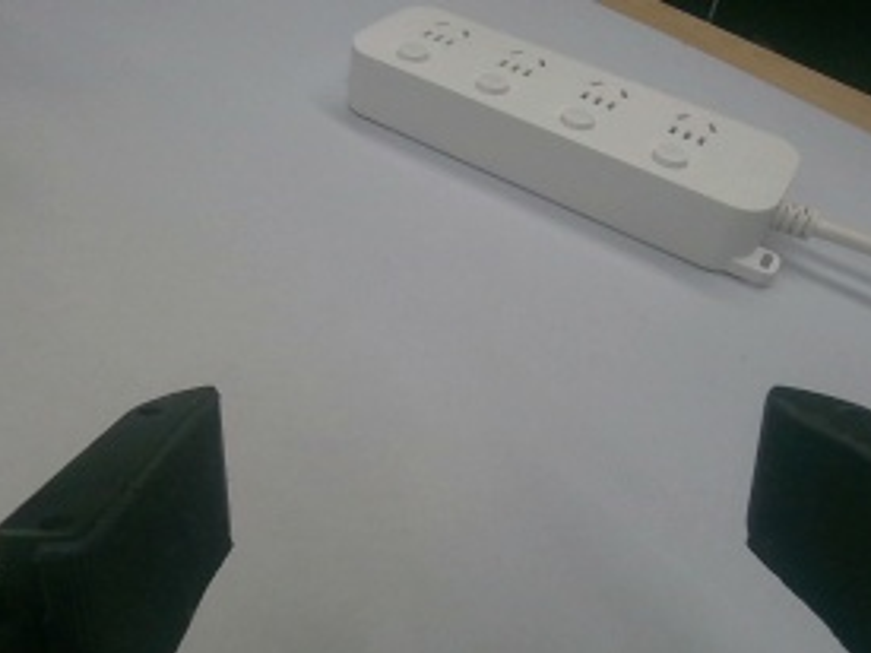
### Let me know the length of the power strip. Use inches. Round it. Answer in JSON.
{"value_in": 7}

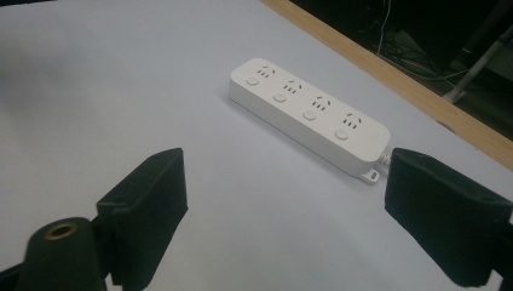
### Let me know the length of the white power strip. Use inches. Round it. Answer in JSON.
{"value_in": 8}

